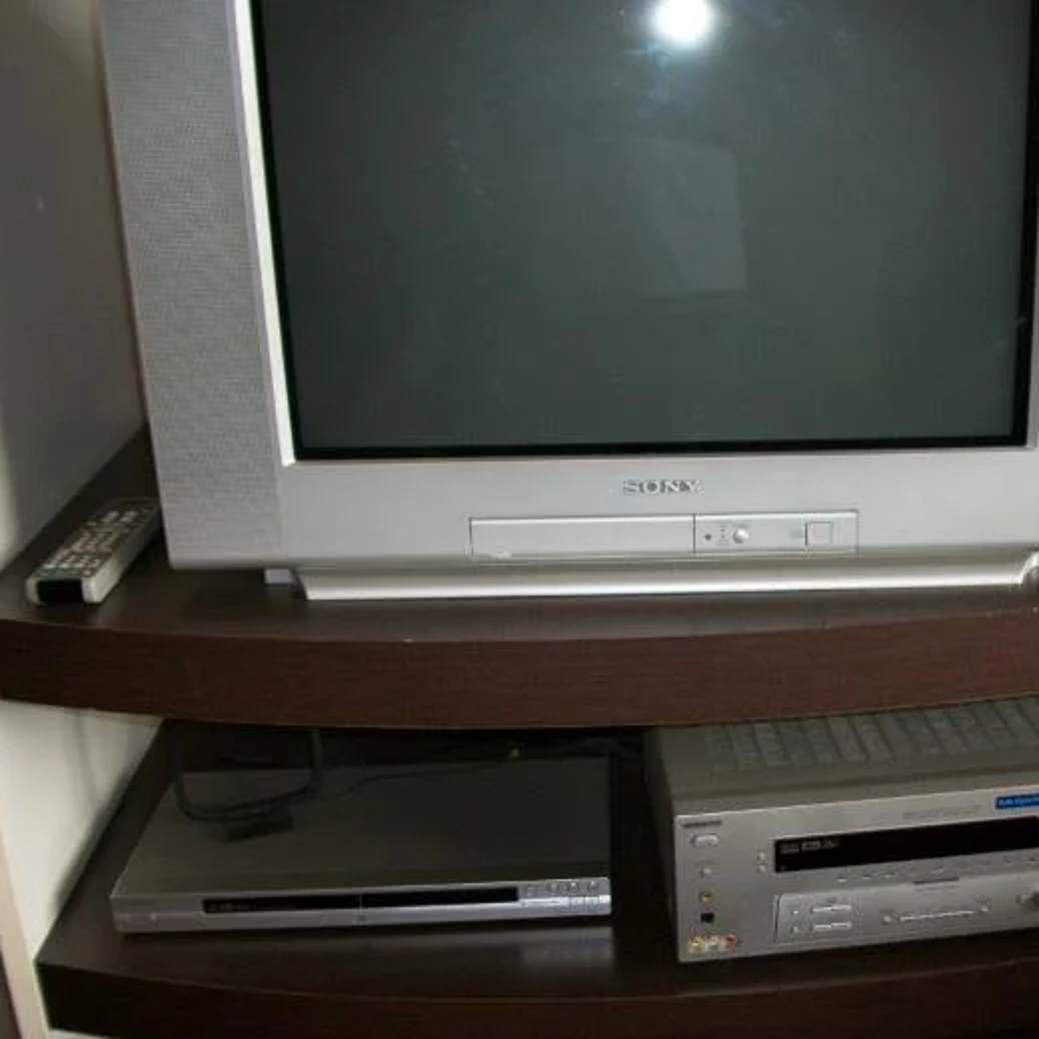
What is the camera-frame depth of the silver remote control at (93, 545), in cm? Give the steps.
Edge pixels: (45, 605), (154, 499)
Real size across the view ≈ 12.6 cm
Size in the image = sqrt((154 - 45)^2 + (605 - 499)^2) = 152 px
Focal length ≈ 1480 px
Depth = focal length * real size / size in the image = 1480 * 12.6 / 152 = 122.7 cm
